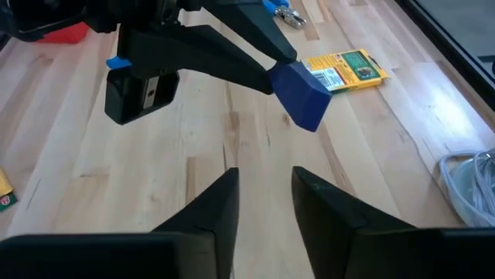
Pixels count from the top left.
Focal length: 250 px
How should the TCP move vertically in its camera image, up or down, to point straight at the box near [348, 70]? Answer: up
How should the TCP move vertically in its camera image, up or down, to point straight at the small smooth purple block? Answer: up
How big is the sideways gap from the hand to the box near [348, 70], and which way? (Unit: cm) No need to be exact. Spell it out. Answer: fourteen centimetres right
Give the depth of the box near [348, 70] relative to the camera. (Unit: cm) No need to be exact. Spell it out. Answer: thirty-seven centimetres
Along the line the hand is pointing, how far ahead of the fingertips does the small smooth purple block lie? (Unit: cm) No need to be exact. Spell it out. Answer: one centimetre
